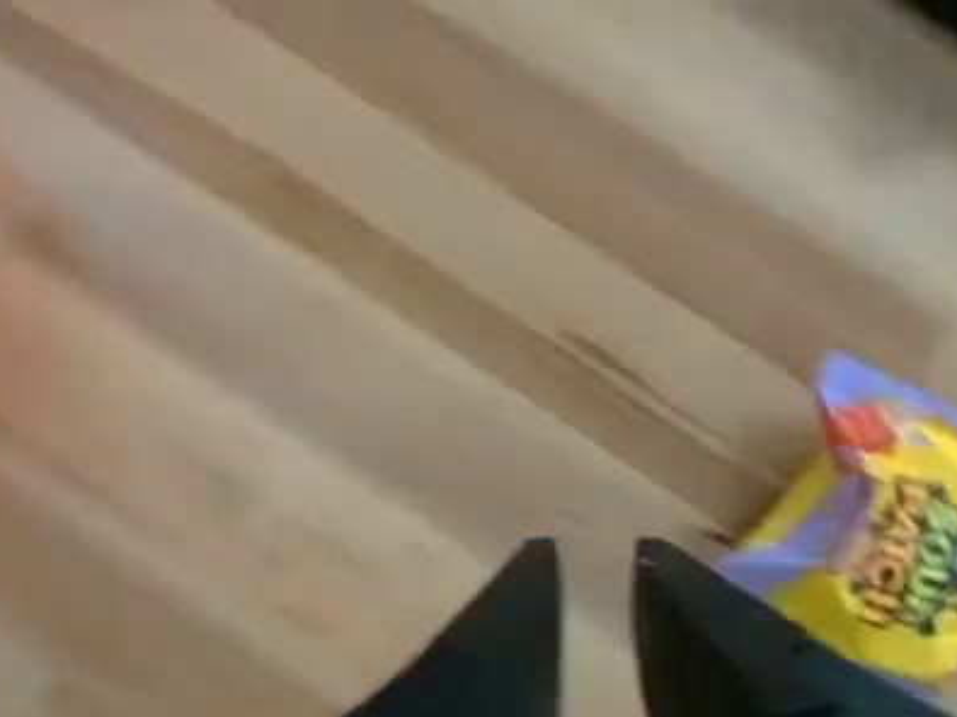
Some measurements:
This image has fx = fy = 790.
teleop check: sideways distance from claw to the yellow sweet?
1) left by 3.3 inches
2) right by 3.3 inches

2) right by 3.3 inches

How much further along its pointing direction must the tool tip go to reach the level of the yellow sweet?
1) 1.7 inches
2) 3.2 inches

2) 3.2 inches

